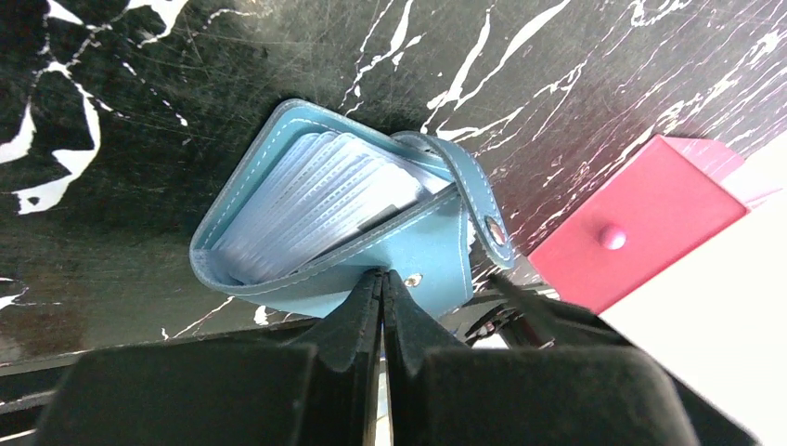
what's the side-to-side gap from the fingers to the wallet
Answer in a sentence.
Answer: To line the gripper up with the wallet, it needs to move 1.2 centimeters right.
